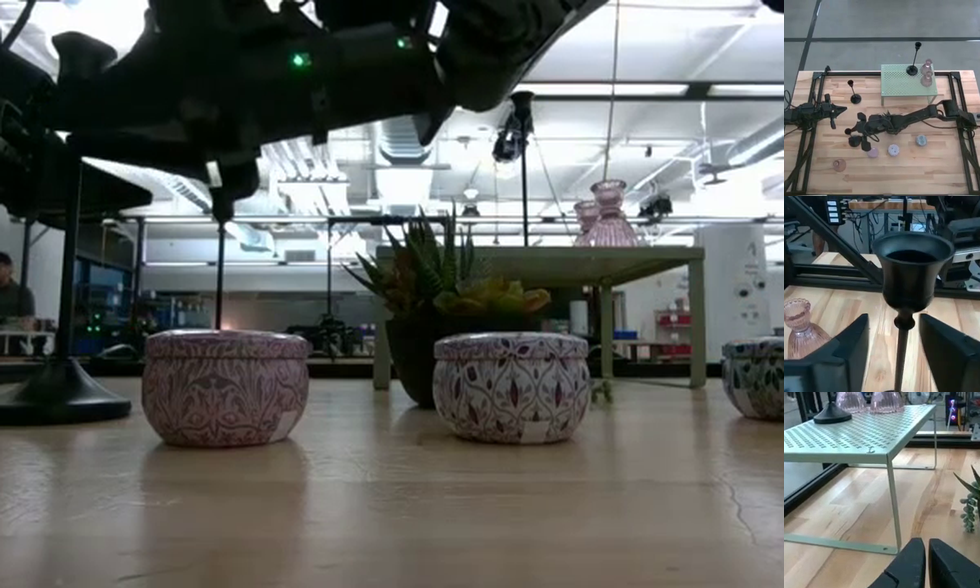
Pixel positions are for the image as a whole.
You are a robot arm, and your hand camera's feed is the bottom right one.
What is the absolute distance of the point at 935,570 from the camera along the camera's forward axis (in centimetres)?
8.7

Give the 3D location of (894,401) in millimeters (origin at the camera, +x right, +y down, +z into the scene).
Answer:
(26, -171, 537)

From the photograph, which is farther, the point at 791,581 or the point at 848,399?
the point at 848,399

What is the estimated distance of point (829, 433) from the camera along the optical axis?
421 mm

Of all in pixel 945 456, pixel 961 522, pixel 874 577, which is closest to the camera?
pixel 874 577

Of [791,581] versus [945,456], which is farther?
[945,456]

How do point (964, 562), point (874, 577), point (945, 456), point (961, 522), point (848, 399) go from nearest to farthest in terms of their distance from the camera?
point (964, 562)
point (874, 577)
point (961, 522)
point (848, 399)
point (945, 456)

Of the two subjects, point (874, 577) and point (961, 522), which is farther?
point (961, 522)

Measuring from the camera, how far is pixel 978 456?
667 mm

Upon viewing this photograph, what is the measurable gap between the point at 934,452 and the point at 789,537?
40.5 cm

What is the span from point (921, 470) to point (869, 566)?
13.11 inches

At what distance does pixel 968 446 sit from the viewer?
0.741 metres

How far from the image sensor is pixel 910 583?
0.067m

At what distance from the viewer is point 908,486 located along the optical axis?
55.7 cm

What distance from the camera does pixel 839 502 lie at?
51.4 centimetres

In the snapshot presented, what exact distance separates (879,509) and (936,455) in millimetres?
265

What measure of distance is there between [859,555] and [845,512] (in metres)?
0.126

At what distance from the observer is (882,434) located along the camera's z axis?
38.7 centimetres

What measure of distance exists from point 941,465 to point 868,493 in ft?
0.697

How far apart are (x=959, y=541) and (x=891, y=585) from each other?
0.331 metres

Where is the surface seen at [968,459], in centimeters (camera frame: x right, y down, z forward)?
(21.3, -7.6, 66.2)

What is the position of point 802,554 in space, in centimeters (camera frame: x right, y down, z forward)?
(-11.0, 9.0, 38.3)

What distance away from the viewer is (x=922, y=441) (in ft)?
2.571
